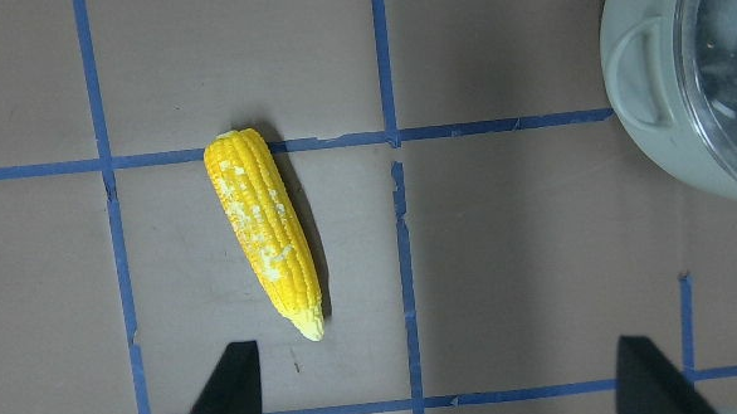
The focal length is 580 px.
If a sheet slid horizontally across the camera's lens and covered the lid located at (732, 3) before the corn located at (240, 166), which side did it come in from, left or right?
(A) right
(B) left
(A)

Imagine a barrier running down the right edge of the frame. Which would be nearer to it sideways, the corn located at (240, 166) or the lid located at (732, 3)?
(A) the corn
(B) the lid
(B)

